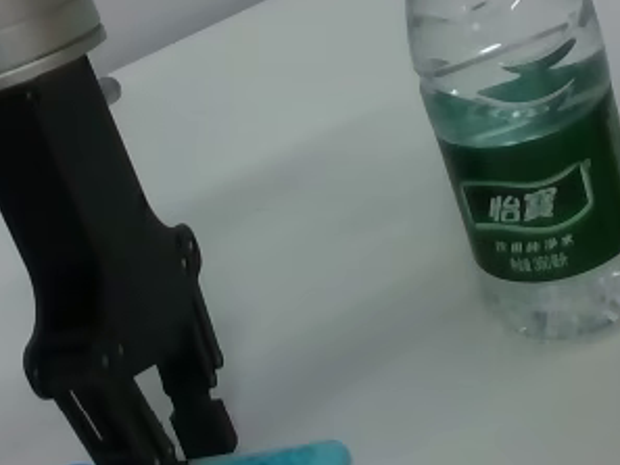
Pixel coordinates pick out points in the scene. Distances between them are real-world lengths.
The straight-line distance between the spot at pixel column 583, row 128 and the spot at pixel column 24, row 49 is 0.167 m.
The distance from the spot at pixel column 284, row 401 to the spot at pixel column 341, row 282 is 0.072 m.
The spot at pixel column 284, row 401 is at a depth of 0.457 m.
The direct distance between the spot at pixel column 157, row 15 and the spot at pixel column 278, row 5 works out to 0.082 m.
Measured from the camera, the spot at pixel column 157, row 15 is 0.838 m away.
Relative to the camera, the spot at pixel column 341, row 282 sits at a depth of 0.512 m.
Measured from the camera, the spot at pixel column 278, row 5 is 0.821 m away.
